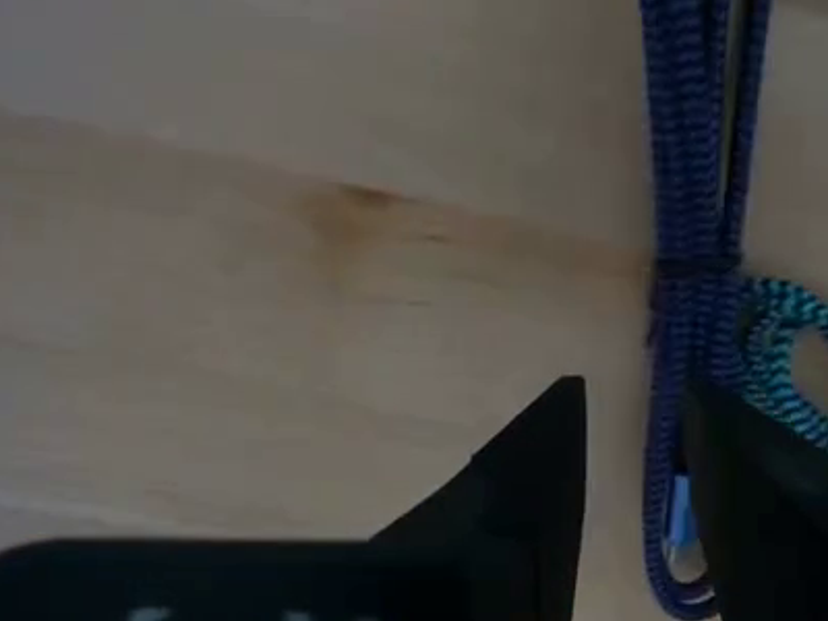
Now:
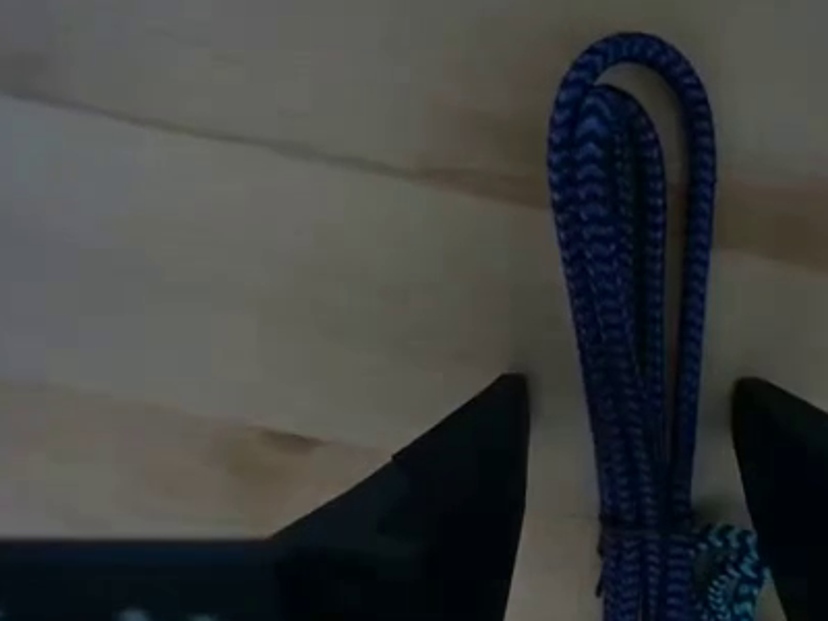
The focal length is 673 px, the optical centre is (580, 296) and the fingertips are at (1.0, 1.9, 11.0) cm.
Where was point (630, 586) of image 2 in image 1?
[680, 336]
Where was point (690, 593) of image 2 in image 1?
[732, 343]
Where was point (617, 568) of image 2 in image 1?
[670, 317]
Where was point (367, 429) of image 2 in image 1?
[447, 186]
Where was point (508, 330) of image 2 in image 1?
[575, 84]
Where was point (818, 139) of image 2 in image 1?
out of view
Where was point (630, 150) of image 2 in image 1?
out of view
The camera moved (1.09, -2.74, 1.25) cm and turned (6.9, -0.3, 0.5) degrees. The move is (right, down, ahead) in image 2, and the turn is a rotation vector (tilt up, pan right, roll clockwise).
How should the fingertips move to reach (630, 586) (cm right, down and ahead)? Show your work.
Same point in image 1: (680, 336)
Lens distortion: small
With the camera's turn undone = (680, 336) rotated by (-6.9, 0.3, -0.5) degrees = (686, 417)
Shift in y = 417 − 586 = -169 px
Pixels from centre = 417 − 296 = 121 px
Depth = (focal length × move down − pixels from centre × move ahead) / shift = (673 × (-2.74) − 121 × 1.25) / (-169) = (-1844.02 − 151.25) / (-169) = -1995.27 / (-169) = 11.8 cm
Right of the camera = (x − centre x) × depth / focal length = (630 − 580) × 11.8 / 673 = 0.9 cm
Down from the camera = (y − centre y) × depth / focal length = (586 − 296) × 11.8 / 673 = 5.1 cm
From the fingertips = (right, down, depth) − fingertips = (0.9, 5.1, 11.8) − (1.0, 1.9, 11.0) = (-0.1, 3.2, 0.8) cm
Would closing now pinch that exact spot? no
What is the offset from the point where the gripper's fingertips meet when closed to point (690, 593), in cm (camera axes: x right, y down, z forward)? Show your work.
Same point in image 1: (732, 343)
Lens distortion: small
With the camera's turn undone = (732, 343) rotated by (-6.9, 0.3, -0.5) degrees = (739, 424)
Shift in y = 424 − 593 = -169 px
Pixels from centre = 424 − 296 = 128 px
Depth = (focal length × move down − pixels from centre × move ahead) / shift = (673 × (-2.74) − 128 × 1.25) / (-169) = (-1844.02 − 160) / (-169) = -2004.02 / (-169) = 11.9 cm
Right of the camera = (x − centre x) × depth / focal length = (690 − 580) × 11.9 / 673 = 1.9 cm
Down from the camera = (y − centre y) × depth / focal length = (593 − 296) × 11.9 / 673 = 5.3 cm
From the fingertips = (right, down, depth) − fingertips = (1.9, 5.3, 11.9) − (1.0, 1.9, 11.0) = (0.9, 3.4, 0.9) cm
Would closing now pinch that exact spot? no
